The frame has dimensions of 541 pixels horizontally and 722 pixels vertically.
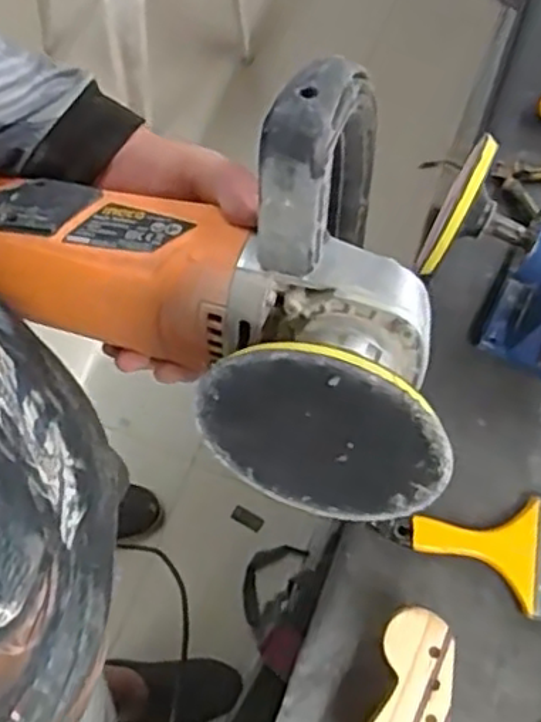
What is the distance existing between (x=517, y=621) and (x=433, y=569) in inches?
3.11

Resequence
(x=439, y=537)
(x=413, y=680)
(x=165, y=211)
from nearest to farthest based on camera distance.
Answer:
(x=165, y=211) < (x=413, y=680) < (x=439, y=537)

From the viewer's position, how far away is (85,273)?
421mm

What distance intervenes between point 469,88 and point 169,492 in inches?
49.18

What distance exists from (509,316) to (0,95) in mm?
483

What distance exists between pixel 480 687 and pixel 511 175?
1.554 feet

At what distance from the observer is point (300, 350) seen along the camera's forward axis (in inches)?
13.06

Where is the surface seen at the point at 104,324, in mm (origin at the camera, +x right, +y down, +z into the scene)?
(-95, -21, 446)

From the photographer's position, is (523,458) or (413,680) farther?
(523,458)

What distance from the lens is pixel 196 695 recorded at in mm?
1324

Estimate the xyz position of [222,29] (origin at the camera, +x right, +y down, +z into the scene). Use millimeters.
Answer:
(-105, -706, 1683)

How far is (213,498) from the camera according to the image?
145.8 centimetres

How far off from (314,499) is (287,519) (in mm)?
1040

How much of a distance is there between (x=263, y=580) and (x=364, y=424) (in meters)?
1.102

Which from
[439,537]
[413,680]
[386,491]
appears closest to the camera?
[386,491]

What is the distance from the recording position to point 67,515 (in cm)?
35.4

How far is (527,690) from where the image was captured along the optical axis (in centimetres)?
66.1

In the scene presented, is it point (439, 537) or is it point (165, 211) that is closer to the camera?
point (165, 211)

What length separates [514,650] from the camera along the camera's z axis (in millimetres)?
665

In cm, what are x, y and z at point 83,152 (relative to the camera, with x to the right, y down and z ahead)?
(-11.1, -12.2, 46.0)

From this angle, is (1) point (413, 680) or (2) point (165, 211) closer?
(2) point (165, 211)

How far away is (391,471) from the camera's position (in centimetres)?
37.0

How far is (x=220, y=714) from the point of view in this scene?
1302 millimetres
